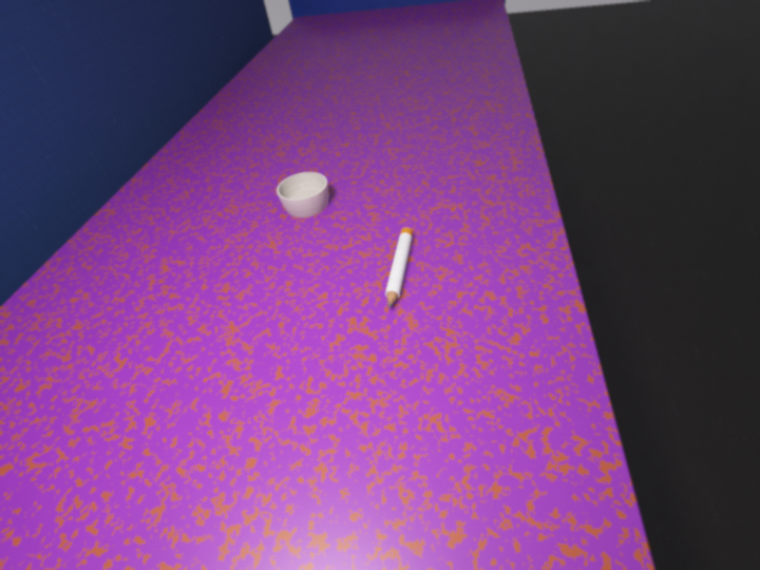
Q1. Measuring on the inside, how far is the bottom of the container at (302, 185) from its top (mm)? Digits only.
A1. 30

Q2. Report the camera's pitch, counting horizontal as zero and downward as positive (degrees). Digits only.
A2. 45

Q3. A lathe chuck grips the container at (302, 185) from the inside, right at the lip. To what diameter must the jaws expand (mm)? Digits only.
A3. 76

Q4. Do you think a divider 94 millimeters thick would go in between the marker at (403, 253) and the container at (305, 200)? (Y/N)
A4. Y

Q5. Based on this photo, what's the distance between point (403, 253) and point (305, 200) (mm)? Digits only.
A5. 191

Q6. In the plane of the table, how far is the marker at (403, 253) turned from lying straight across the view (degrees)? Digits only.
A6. 79

